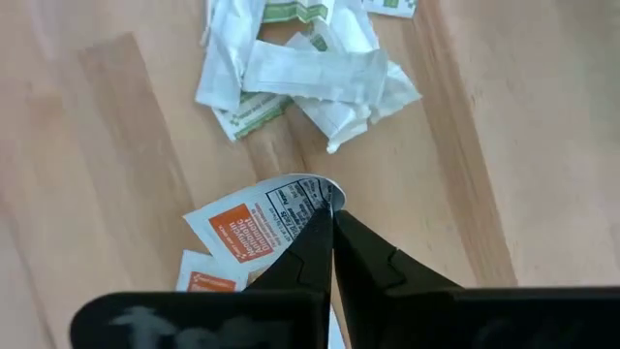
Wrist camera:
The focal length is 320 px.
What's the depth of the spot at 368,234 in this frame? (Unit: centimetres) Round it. I'd say 9 cm.
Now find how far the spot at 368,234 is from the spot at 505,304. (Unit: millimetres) 53 mm
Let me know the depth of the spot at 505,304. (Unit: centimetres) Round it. 4 cm from the camera.
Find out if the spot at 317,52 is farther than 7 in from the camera No.
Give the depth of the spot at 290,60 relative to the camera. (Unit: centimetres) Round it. Close to 13 cm.
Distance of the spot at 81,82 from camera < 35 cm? Yes.
